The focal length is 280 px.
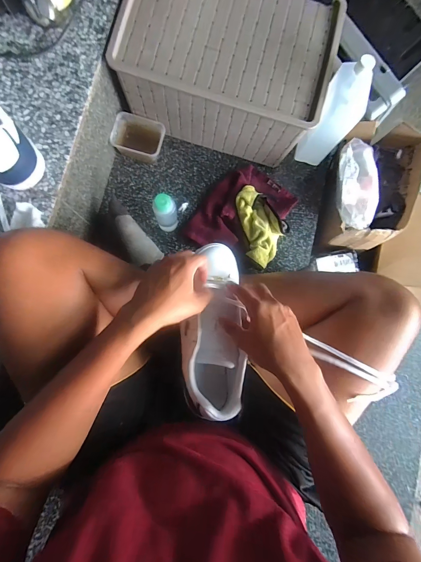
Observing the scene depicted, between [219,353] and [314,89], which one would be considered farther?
[314,89]

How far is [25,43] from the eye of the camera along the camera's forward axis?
47.4cm

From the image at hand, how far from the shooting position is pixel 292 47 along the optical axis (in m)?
0.52

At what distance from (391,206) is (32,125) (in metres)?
0.79

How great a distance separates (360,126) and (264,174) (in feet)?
0.86

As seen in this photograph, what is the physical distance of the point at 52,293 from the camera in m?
0.36

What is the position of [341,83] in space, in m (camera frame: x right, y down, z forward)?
(0.239, -0.361, 0.514)

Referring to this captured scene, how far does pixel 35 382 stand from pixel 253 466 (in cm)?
30.8

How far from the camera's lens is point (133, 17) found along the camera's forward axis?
1.634 feet

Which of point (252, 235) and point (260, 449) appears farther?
point (252, 235)

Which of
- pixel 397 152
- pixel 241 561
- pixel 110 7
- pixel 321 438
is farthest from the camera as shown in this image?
pixel 397 152

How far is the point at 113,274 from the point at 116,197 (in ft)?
0.97

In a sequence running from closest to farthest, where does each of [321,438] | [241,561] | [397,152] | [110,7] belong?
[241,561], [321,438], [110,7], [397,152]

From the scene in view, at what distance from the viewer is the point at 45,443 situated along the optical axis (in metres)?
0.30

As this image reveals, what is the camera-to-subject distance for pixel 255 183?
26.15 inches

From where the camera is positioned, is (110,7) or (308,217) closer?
(110,7)

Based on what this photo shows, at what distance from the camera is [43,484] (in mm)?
306

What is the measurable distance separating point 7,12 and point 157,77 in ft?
0.85

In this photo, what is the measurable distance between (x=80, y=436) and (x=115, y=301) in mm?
176

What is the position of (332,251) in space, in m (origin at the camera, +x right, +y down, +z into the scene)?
(0.336, -0.081, 0.771)

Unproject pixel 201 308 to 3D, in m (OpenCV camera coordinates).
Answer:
(-0.013, 0.039, 0.390)

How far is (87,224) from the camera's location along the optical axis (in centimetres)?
59.1

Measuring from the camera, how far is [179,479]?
0.31 m
